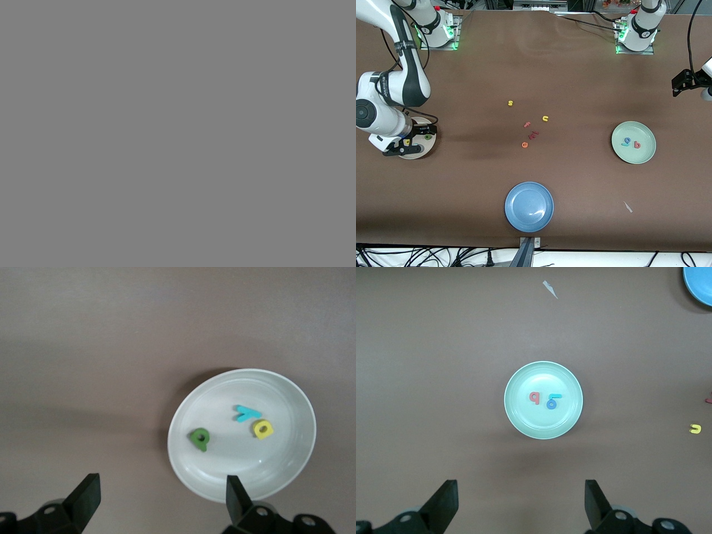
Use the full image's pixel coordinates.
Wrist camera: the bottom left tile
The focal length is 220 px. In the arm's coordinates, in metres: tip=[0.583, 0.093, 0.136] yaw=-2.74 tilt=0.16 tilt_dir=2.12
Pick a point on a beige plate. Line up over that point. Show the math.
Beige plate: at (239, 464)
Spot straight below the gripper: (167, 417)
Gap right in the picture ≈ 0.103 m
Gap up in the picture ≈ -0.076 m
Picture right, in the arm's axes = (cos(yaw), sin(yaw)) = (cos(-2.74), sin(-2.74)) = (-0.920, -0.391)
Picture up, in the arm's axes = (-sin(yaw), cos(yaw)) = (0.391, -0.920)
Move = gap right × picture right + gap up × picture up = 0.103 × (-0.920, -0.391) + (-0.076) × (0.391, -0.920) = (-0.124, 0.030) m
Goal = tip + move = (0.583, 0.093) + (-0.124, 0.030) = (0.459, 0.123) m
Length of the move = √((-0.124)² + 0.030²) = 0.128 m
Lined up to begin with (within 0.02 m)? 0.128 ≥ 0.02, so no
